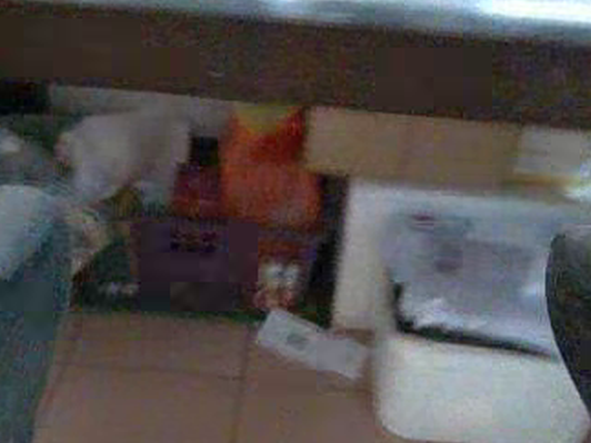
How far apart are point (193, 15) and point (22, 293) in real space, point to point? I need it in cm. Roughly 45.0 centimeters
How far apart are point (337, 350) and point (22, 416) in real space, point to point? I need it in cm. Roughly 109.2 centimeters
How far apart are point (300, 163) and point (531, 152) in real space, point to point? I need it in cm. Roughly 32.9 centimeters
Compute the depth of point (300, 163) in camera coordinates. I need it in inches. Roughly 42.7 inches
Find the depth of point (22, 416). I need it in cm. Roughly 8.3 centimeters
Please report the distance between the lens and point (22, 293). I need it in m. Roughly 0.080 meters
